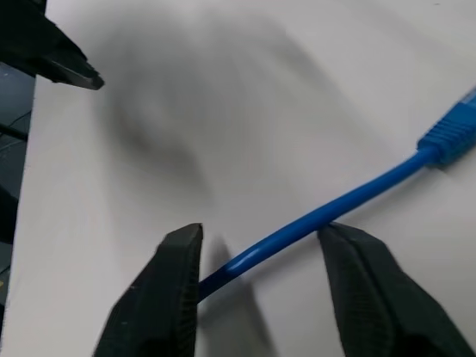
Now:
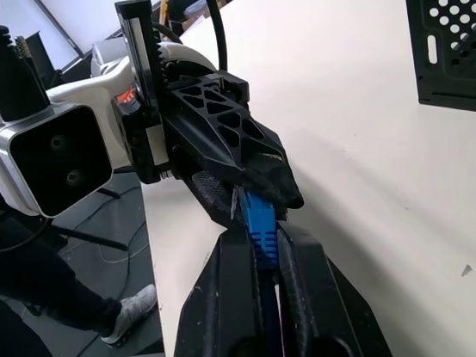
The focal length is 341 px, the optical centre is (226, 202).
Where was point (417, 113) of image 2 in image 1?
out of view
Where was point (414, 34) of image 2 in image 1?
out of view
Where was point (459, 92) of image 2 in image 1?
out of view
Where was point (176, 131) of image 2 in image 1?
out of view
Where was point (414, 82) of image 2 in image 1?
out of view
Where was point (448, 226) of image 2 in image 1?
out of view
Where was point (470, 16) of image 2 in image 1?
out of view
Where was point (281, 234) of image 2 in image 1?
on the gripper
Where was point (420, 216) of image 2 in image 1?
out of view
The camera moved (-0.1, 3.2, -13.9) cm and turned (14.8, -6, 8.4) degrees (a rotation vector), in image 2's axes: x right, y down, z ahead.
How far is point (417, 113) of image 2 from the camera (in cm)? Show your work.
In image 1: out of view, so can't triangulate
Depth by eye ≈ 24.2 cm
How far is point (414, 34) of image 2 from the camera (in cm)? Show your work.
In image 1: out of view, so can't triangulate
Depth by eye ≈ 21.2 cm
